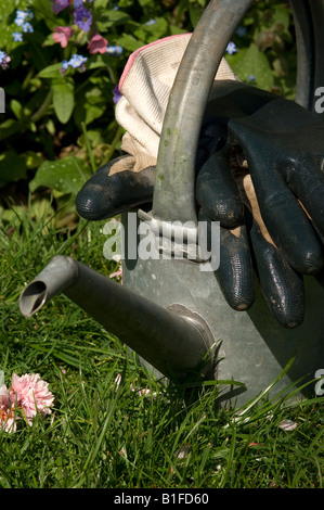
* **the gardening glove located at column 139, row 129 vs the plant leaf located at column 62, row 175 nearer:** The gardening glove.
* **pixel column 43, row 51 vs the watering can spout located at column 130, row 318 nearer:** The watering can spout located at column 130, row 318.
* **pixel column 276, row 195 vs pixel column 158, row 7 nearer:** Pixel column 276, row 195.
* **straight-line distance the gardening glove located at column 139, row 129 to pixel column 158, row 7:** 1.4 feet.
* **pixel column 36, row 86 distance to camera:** 4.3 feet.
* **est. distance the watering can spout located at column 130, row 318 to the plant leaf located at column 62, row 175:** 1.5 feet.
